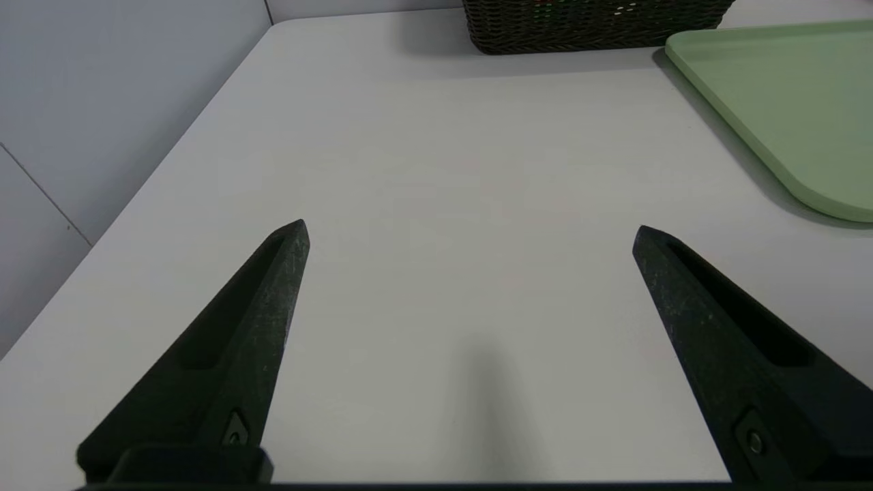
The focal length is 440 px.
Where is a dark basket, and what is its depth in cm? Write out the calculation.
Pixel: (516, 26)
Opposite edges: (468, 27), (714, 27)
Apparent size = 714 - 468 = 246 px
True size ~ 23.2 cm
Distance from the camera = focal length * true size / apparent size = 440 * 23.2 / 246 = 41.5 cm
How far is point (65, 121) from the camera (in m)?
0.276
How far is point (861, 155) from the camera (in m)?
0.280
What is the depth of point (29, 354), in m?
0.217
